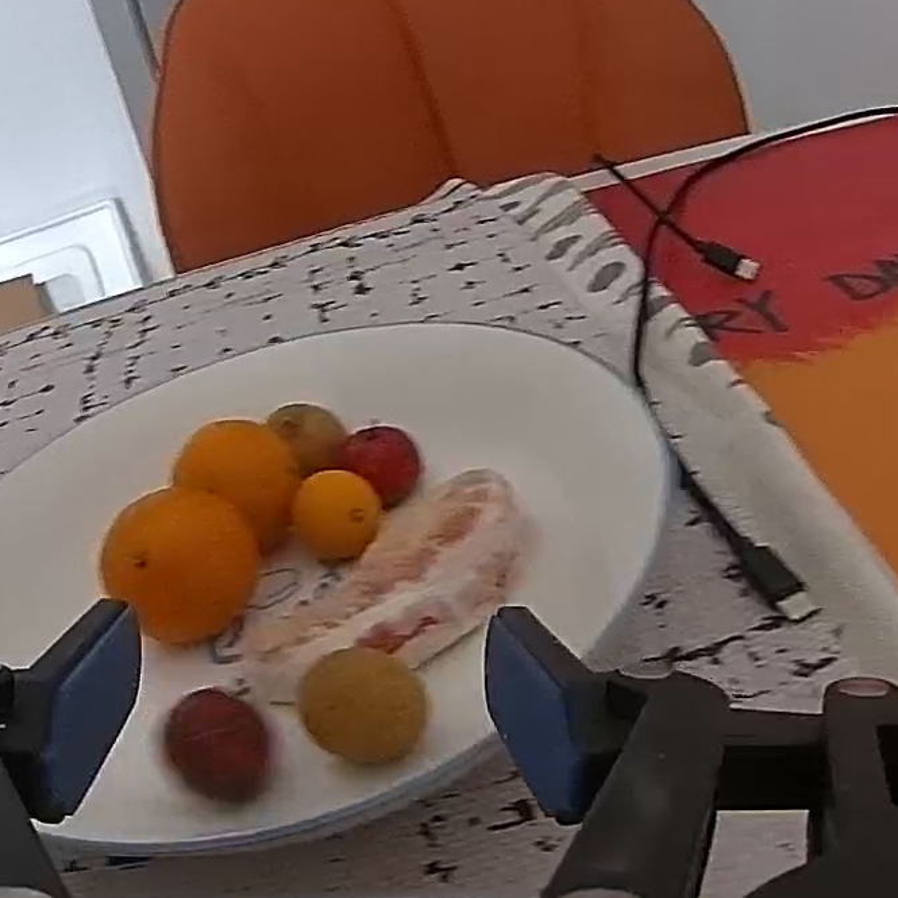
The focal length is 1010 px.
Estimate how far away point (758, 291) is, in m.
0.368
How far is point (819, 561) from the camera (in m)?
0.216
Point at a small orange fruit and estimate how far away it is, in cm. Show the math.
Position in the image: (177, 554)
Endpoints: (126, 508), (235, 617)
Apparent size = √((235 − 126)² + (617 − 508)²) = 154 px
Actual size ≈ 4.0 cm
Depth = focal length × actual size ÷ apparent size = 1010 × 4.0 ÷ 154 = 26.2 cm
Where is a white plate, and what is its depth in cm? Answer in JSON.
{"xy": [530, 408], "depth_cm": 28.0}
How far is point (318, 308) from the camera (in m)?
0.453
